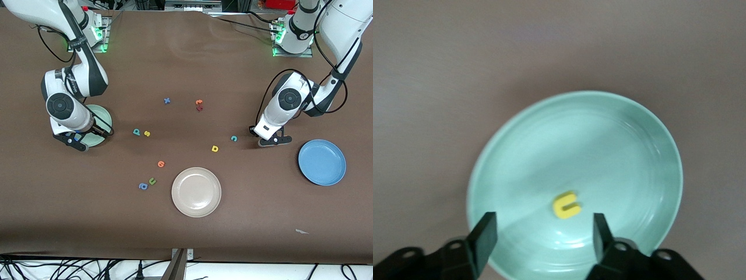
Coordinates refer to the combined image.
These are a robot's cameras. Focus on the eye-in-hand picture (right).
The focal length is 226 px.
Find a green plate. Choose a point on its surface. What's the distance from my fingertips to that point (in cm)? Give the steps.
Where the fingertips would meet: pixel (546, 223), depth ≈ 16.4 cm
Green plate: pixel (629, 146), depth ≈ 21.9 cm
Forward = object depth − fingertip depth = 21.9 − 16.4 = 5.5 cm
Right of the fingertips ≈ 7.8 cm
Down from the fingertips ≈ -5.4 cm
Total distance = √(forward² + right² + down²) = √(5.5² + 7.8² + (-5.4)²) = 11.0 cm
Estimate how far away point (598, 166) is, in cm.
21.9
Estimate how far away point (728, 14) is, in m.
0.214
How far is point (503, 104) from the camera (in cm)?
19.3
